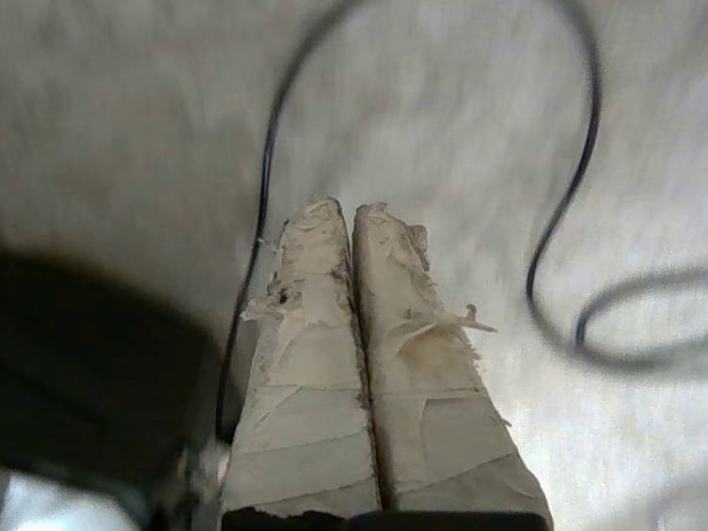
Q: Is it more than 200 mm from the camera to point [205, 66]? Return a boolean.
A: true
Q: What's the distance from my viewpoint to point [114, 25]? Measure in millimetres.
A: 361 mm
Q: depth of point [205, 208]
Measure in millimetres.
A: 438 mm
